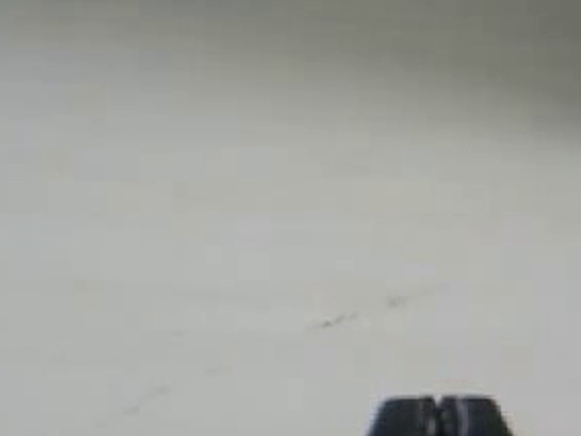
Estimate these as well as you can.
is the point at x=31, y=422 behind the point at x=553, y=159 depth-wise no
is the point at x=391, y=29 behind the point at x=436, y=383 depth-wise yes
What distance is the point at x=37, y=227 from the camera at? around 0.421 meters
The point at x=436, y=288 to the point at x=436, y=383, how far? around 0.051 meters
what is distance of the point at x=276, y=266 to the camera around 0.403 meters
